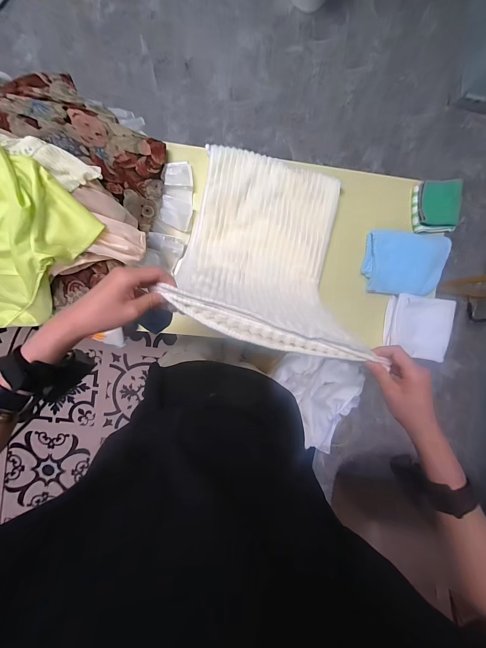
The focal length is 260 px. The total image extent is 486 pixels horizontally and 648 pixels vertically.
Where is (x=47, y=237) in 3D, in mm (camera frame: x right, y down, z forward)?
(-360, -160, 487)

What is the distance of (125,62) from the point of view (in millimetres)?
1371

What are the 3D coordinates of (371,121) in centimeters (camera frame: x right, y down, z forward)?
(74.5, -117.5, 153.3)

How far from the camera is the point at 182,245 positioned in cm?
68.8

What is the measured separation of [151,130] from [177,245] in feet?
3.714

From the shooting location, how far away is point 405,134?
1.525 m

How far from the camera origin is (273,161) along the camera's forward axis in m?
0.687

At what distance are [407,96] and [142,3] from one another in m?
1.514

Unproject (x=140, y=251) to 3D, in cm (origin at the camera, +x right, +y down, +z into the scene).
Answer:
(-23.1, -16.3, 59.8)

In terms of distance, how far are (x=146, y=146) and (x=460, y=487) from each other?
0.869 meters

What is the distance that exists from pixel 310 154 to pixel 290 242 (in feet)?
3.763

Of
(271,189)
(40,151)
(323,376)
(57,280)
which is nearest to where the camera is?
(40,151)

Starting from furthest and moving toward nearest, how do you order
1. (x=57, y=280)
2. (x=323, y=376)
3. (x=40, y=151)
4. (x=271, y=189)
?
(x=323, y=376) > (x=271, y=189) > (x=57, y=280) > (x=40, y=151)

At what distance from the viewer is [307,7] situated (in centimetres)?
147.5

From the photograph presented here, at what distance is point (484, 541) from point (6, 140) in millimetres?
925

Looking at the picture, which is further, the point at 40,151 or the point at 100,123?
the point at 100,123

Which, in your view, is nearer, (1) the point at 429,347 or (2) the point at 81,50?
(1) the point at 429,347

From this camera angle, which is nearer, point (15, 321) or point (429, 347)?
point (15, 321)

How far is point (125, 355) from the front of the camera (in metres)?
1.430

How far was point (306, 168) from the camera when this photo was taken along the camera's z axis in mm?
711

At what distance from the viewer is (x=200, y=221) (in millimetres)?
674

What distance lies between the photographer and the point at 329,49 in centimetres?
151.1

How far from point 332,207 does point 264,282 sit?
0.279m
